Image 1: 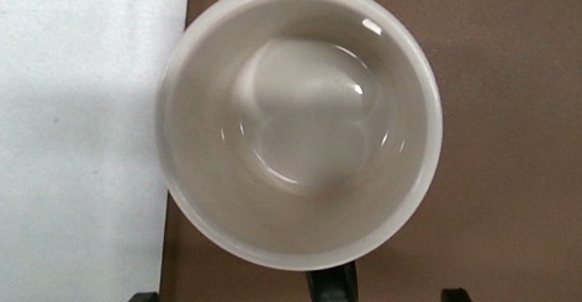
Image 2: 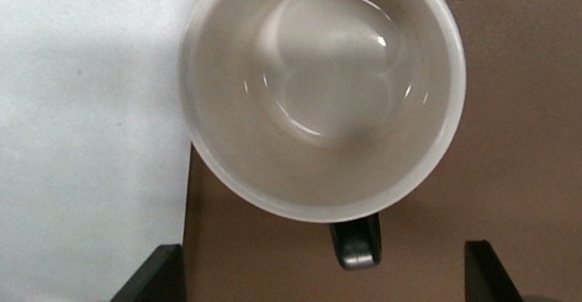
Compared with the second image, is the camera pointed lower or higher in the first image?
Higher.
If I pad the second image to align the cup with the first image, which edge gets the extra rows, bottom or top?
Top.
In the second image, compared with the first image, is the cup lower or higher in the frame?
Higher.
